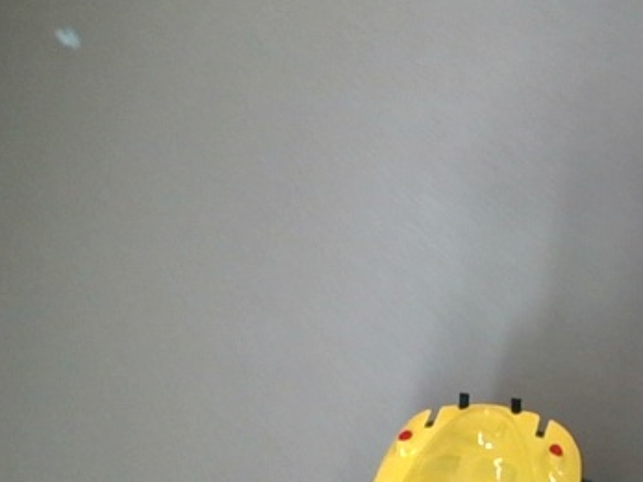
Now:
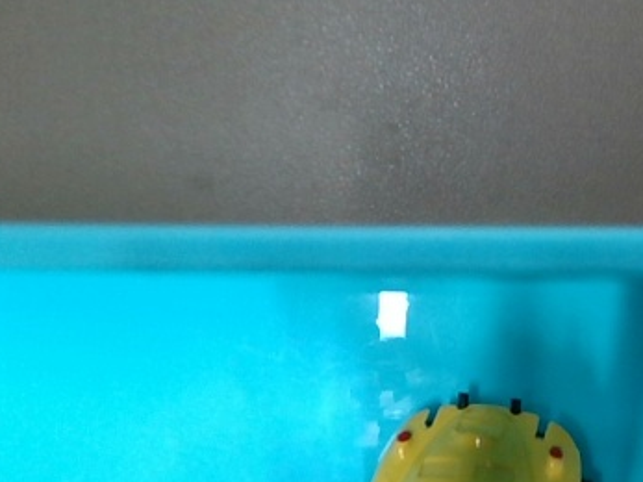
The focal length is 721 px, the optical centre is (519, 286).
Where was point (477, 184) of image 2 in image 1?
out of view
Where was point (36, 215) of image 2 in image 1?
out of view
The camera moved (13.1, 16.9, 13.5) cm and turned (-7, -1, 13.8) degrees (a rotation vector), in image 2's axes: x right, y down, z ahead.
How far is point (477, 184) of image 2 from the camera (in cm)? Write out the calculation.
In image 1: out of view, so can't triangulate
Estimated depth ≈ 16.6 cm
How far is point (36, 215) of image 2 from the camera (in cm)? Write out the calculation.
In image 1: out of view, so can't triangulate
Estimated depth ≈ 16.6 cm
